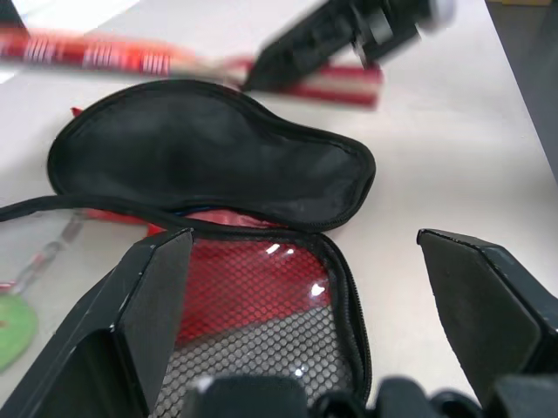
The spot at column 328, row 294 lies at roughly 17.9 cm from the camera.
Seen from the camera, the spot at column 367, row 212 lies at a depth of 22.8 cm.
The camera sees the spot at column 434, row 244 at a depth of 9.6 cm.
For the spot at column 227, row 76 versus the spot at column 122, row 261, closer to the camera is the spot at column 122, row 261.
Going straight from the spot at column 328, row 294 to the spot at column 367, row 212 covers 7.3 cm.
Looking at the spot at column 322, row 221 and the spot at column 512, row 366, the camera sits closer to the spot at column 512, row 366.
